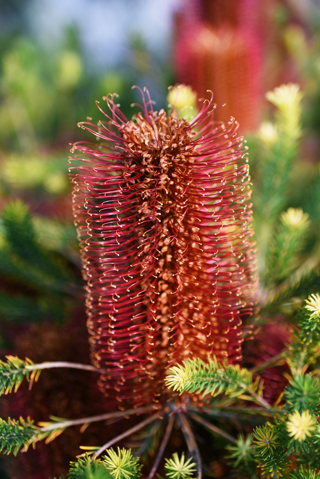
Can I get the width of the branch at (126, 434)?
0.3 cm.
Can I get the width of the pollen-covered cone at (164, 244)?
7.9 cm.
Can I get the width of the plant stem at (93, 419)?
0.3 cm.
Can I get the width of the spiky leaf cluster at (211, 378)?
1.6 cm.
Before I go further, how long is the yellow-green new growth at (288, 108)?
3.1 cm.
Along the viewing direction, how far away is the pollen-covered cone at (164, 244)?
27.9 cm.
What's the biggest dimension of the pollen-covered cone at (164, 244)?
14.2 cm.
